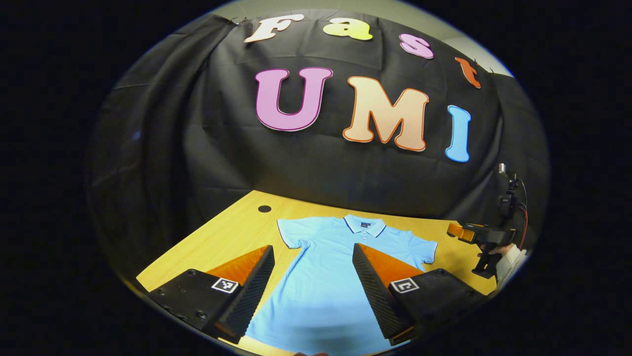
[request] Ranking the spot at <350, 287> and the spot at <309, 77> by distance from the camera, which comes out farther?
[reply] The spot at <309, 77> is the farther one.
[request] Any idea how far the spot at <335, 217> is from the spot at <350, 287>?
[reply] I'd say 0.307 m.
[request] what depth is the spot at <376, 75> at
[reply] Somewhere near 0.446 m.
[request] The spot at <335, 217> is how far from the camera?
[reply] Around 0.560 m.
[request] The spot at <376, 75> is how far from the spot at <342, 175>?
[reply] Approximately 0.486 m.
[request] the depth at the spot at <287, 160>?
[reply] Depth: 0.606 m.
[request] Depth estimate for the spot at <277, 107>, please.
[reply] Approximately 0.530 m.
